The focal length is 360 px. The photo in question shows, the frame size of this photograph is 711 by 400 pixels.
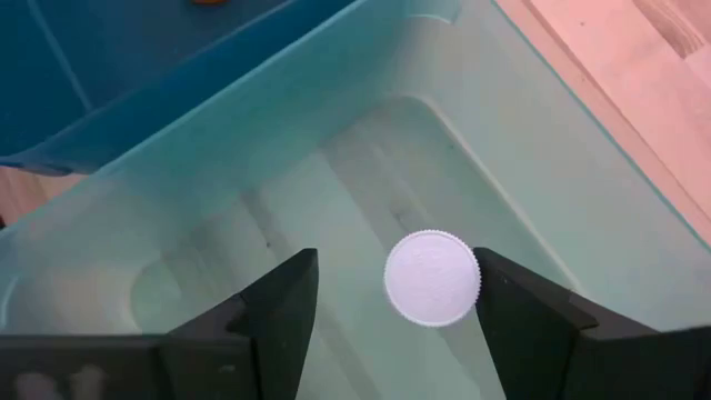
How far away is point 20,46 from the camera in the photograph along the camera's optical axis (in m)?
0.16

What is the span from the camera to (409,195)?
166mm

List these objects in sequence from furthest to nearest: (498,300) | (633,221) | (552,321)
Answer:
(633,221) > (498,300) > (552,321)

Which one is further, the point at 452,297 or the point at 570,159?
the point at 570,159

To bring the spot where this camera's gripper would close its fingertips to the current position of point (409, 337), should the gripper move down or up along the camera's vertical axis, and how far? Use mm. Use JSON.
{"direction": "down", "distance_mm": 40}

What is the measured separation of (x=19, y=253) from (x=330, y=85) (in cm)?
12.3

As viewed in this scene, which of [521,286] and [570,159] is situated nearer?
[521,286]

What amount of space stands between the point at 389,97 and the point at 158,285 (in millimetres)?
138

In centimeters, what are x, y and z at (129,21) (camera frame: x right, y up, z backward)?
(-11.8, 9.3, -18.4)

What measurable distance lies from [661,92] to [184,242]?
238 mm

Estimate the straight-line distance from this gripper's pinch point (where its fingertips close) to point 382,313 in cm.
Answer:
5.6

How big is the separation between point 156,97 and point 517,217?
149 mm

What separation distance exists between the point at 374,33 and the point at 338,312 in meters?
0.12

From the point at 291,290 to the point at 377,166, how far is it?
10.1 cm

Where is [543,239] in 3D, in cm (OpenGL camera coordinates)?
(8.4, -1.7, -16.1)

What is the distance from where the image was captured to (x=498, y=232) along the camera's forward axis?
0.16m

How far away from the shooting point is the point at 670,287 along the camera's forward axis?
0.16 meters

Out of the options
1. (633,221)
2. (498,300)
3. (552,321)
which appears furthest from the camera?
(633,221)

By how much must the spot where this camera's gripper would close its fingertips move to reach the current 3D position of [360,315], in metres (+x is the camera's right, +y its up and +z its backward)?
(-0.009, -0.031, -0.048)

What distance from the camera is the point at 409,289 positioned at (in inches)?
3.71

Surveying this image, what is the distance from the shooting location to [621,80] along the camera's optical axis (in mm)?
173

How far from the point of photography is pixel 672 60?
17.5 cm

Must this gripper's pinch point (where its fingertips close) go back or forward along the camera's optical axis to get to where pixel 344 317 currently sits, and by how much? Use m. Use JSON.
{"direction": "forward", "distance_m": 0.048}

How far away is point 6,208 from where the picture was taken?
0.17 m

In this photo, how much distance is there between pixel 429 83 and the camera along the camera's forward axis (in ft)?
0.58

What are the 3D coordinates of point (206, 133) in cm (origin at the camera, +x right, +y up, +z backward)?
(-5.2, 2.3, -12.1)

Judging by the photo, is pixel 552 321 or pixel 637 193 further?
pixel 637 193
